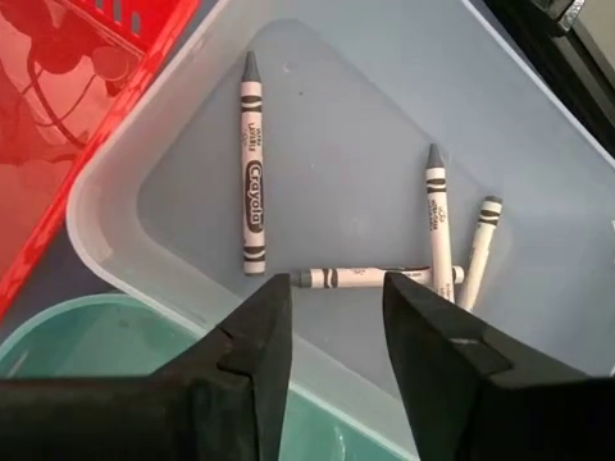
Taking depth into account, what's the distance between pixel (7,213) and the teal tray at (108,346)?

0.061 metres

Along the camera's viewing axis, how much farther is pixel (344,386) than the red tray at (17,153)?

0.035 metres

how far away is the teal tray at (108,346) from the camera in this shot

0.159 metres

